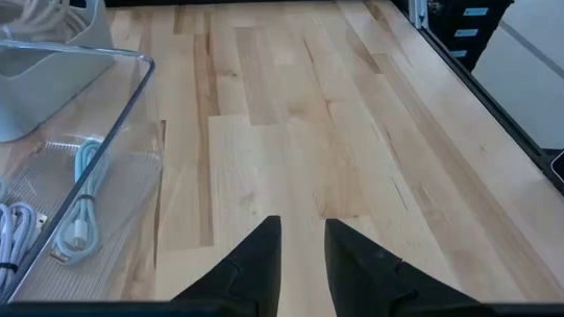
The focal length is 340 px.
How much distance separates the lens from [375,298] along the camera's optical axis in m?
0.065

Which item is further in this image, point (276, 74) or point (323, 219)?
point (276, 74)

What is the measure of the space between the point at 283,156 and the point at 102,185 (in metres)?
0.167

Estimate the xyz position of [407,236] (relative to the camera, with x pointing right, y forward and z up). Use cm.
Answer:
(10.4, 28.1, -6.5)

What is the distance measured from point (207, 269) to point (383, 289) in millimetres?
210

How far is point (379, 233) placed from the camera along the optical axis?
281 millimetres

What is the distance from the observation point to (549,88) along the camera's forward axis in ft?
5.168

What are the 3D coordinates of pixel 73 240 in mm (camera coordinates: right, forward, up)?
(-153, 240, -60)

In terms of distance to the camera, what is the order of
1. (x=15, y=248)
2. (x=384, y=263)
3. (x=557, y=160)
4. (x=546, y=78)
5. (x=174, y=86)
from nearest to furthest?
(x=384, y=263), (x=15, y=248), (x=557, y=160), (x=174, y=86), (x=546, y=78)

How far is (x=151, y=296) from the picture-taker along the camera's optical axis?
0.761 ft

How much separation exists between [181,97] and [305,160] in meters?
0.165

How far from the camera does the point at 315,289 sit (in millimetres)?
245

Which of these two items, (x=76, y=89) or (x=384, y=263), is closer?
(x=384, y=263)

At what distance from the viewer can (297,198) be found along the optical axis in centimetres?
29.9

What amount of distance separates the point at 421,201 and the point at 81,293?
0.930 ft

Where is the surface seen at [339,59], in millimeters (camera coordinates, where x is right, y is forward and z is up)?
(77, 466, 133)

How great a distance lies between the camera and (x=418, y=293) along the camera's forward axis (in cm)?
6.0

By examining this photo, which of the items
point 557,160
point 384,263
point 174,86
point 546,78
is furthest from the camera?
point 546,78

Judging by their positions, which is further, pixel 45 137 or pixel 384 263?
pixel 45 137

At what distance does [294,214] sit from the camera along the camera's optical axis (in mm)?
288

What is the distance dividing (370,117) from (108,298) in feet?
1.002

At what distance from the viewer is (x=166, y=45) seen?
462mm

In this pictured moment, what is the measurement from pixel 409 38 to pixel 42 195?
510mm
